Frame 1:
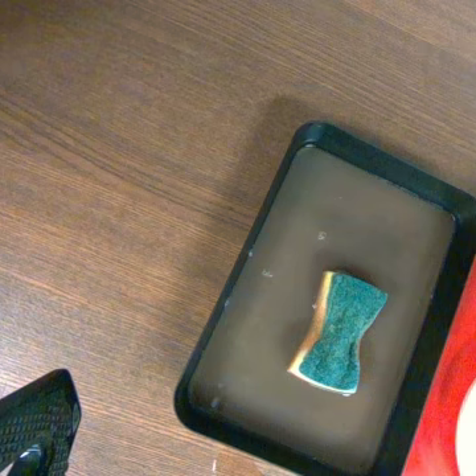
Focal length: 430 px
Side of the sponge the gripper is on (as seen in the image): left
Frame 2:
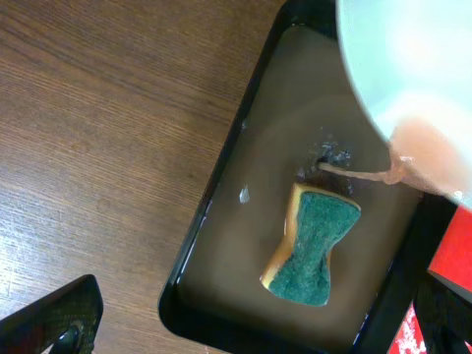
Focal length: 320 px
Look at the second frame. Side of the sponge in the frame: right.
